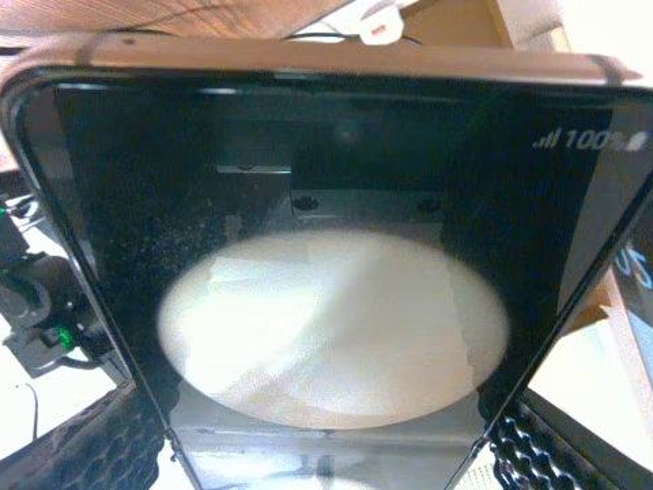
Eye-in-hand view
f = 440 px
[request] Depth of the phone at <342, 211> from the viewer, in centimetres?
[reply] approx. 6 centimetres
